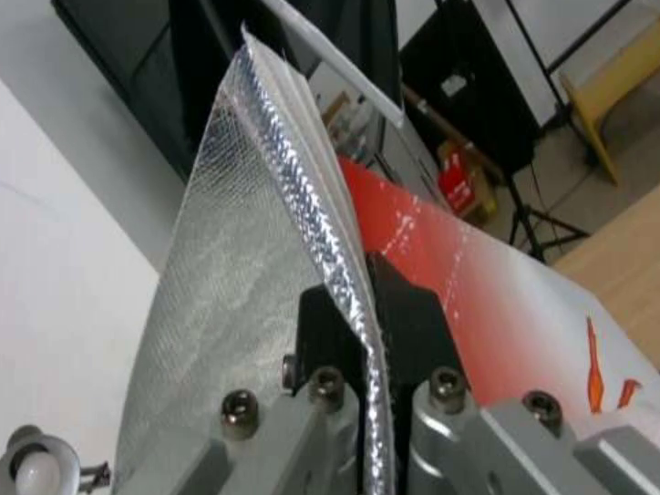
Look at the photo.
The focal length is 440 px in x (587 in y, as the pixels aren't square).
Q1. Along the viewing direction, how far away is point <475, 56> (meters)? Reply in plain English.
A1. From the viewpoint of this photo, point <475, 56> is 2.451 meters away.

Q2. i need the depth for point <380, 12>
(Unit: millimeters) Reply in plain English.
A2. The camera sees point <380, 12> at a depth of 1121 millimeters.

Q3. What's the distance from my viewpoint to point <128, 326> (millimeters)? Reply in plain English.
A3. Looking through the camera, point <128, 326> is about 869 millimeters away.

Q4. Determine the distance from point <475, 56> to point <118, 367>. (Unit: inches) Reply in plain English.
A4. In the real scene, point <475, 56> and point <118, 367> are separated by 86.9 inches, point to point.

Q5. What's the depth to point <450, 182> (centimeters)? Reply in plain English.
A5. The z-distance from the camera to point <450, 182> is 245.6 centimeters.

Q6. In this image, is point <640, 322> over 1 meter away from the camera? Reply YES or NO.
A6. NO

